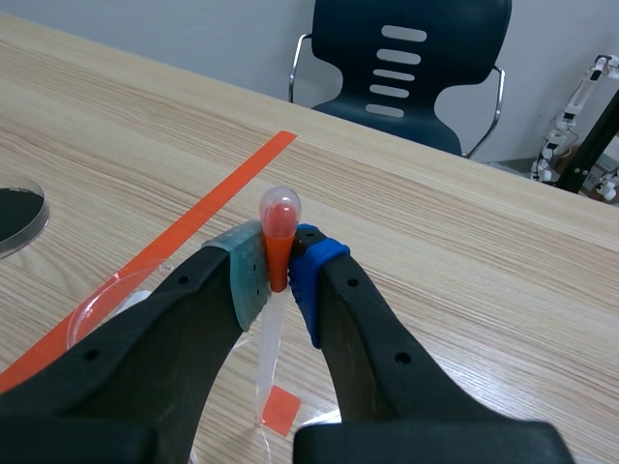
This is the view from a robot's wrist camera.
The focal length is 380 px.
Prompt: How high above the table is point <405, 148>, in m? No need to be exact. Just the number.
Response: 0.00

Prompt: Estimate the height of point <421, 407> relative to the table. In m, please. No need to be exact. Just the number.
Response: 0.16

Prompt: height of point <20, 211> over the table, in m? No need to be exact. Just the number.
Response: 0.00

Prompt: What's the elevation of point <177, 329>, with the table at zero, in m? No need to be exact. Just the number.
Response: 0.14

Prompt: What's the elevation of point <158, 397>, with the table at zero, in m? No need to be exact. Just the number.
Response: 0.14

